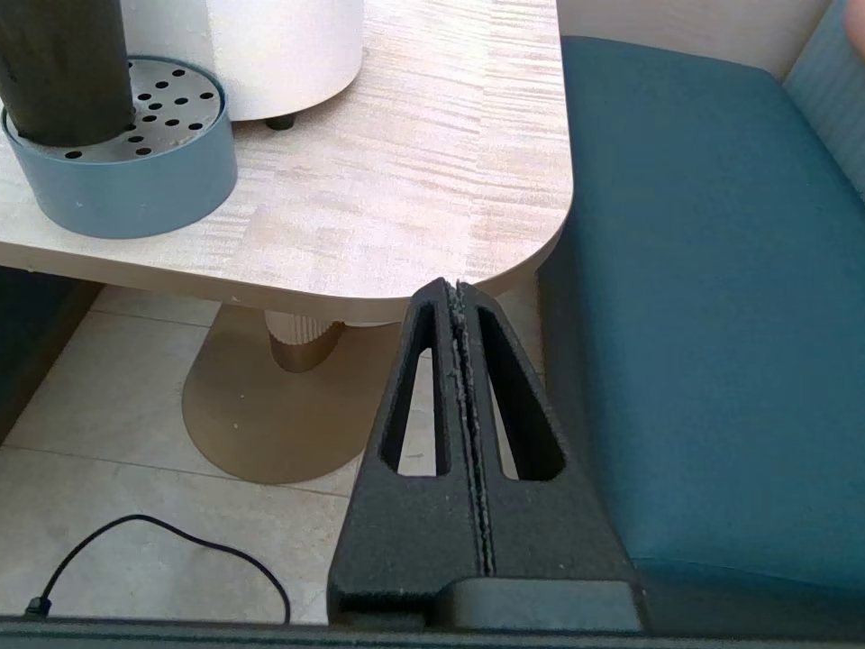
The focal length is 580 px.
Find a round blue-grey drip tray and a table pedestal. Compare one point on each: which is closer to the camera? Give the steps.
Round blue-grey drip tray: pixel (125, 187), depth ≈ 30.3 cm
Table pedestal: pixel (277, 422), depth ≈ 109.3 cm
Depths: 30.3 < 109.3
Answer: round blue-grey drip tray
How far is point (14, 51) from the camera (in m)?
0.27
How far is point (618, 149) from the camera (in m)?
1.00
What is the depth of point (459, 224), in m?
0.36
